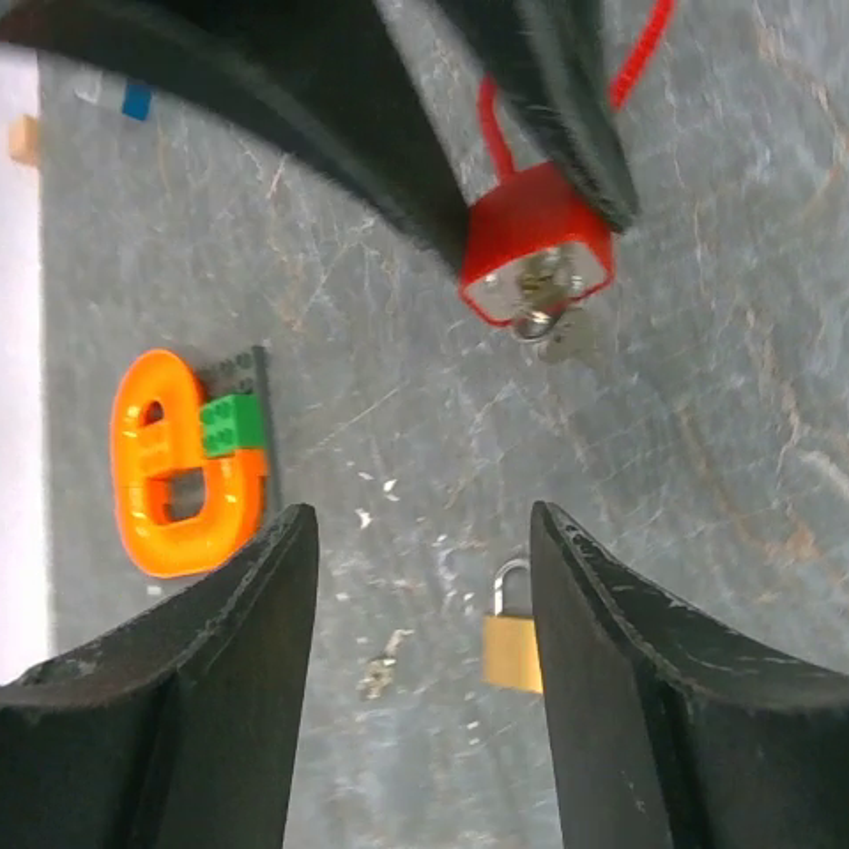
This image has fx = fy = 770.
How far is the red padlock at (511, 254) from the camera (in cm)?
16.9
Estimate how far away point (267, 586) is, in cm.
10.2
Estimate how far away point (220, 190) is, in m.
0.50
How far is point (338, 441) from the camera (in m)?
0.42
